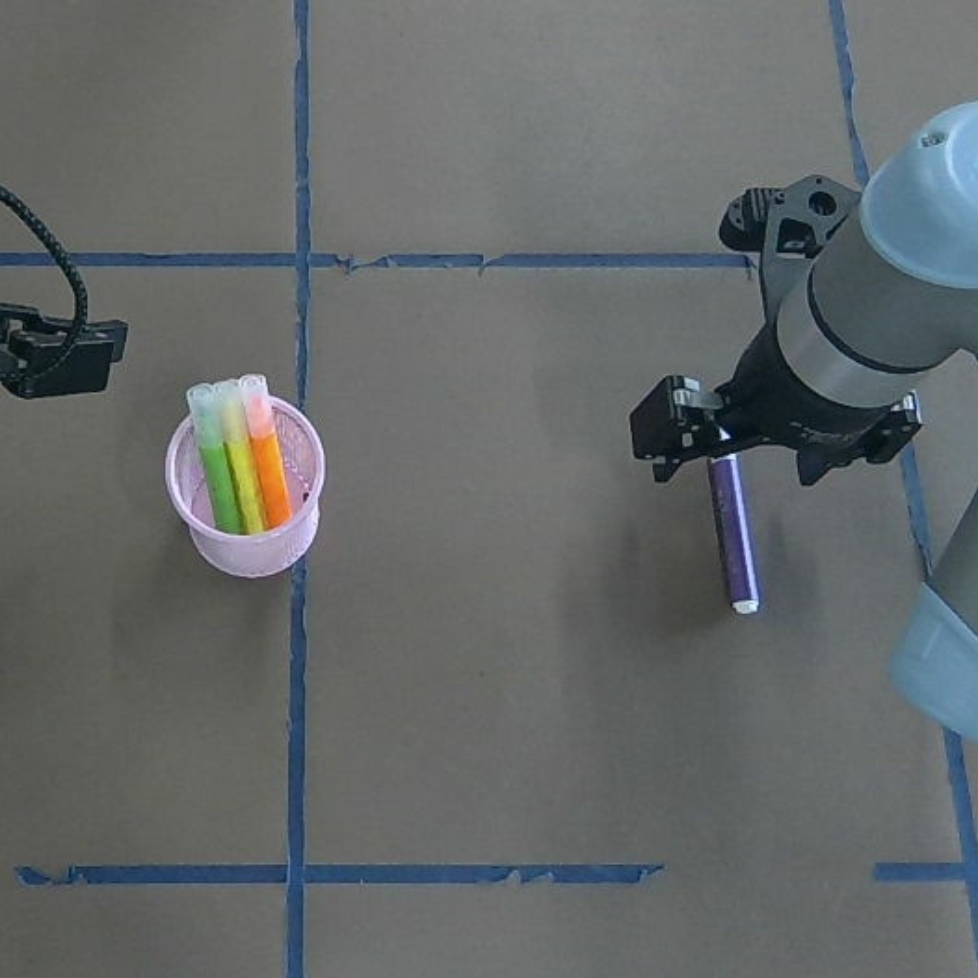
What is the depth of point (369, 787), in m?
0.774
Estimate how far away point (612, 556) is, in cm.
82.4
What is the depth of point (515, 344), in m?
0.880
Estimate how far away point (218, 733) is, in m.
0.786
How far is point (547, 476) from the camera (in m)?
0.846
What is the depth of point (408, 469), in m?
0.848
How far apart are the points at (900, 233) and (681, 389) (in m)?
0.194
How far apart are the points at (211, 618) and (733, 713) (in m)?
0.325
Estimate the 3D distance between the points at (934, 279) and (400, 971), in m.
0.475
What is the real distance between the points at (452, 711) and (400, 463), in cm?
16.2
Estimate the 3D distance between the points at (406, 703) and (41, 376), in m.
0.324
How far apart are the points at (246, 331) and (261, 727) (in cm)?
26.3
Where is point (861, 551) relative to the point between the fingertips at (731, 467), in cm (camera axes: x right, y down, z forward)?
9.0, 5.4, 2.5
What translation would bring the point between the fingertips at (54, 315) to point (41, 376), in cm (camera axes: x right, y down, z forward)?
1.7, 3.7, -11.0
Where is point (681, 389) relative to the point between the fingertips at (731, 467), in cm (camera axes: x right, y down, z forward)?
-5.6, -4.6, -9.4
